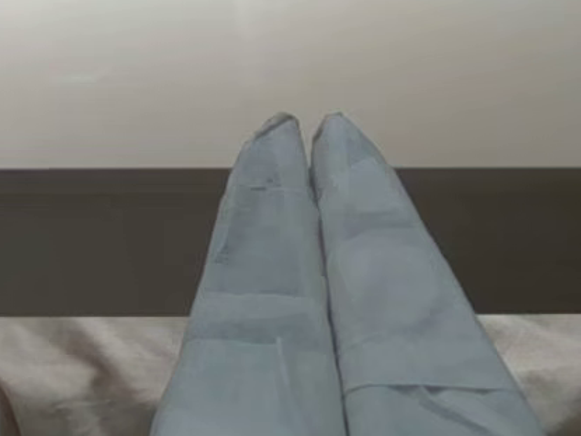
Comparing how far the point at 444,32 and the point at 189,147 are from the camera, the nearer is the point at 189,147.
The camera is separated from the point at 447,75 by 505 mm.
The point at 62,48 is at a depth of 519 mm.
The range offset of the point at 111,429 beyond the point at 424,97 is 249 mm.
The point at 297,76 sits 498 mm from the camera.
